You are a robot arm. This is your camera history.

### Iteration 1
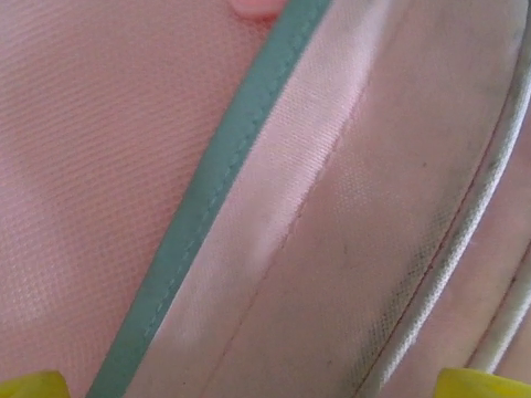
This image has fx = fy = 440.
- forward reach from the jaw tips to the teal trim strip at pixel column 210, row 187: 3 cm.

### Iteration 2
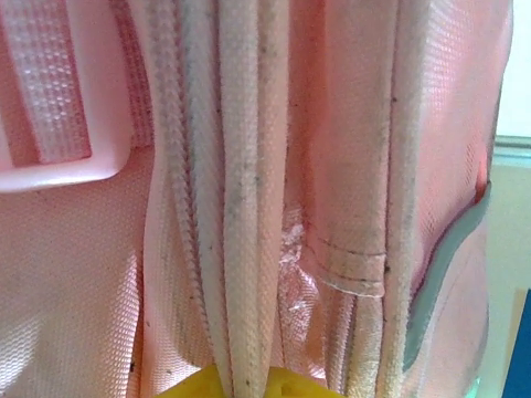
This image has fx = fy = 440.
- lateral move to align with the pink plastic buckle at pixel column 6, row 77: Left: 4 cm.

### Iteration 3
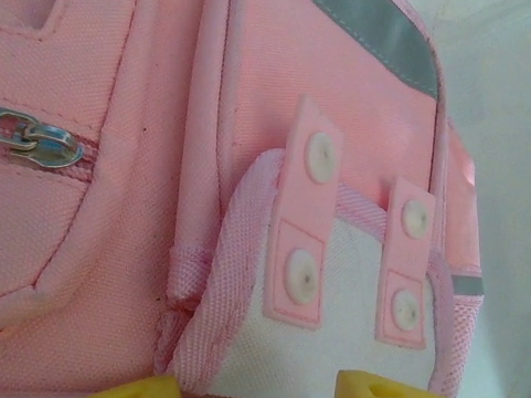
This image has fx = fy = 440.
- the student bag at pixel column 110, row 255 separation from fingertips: 4 cm.
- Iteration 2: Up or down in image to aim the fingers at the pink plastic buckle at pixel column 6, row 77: Up.
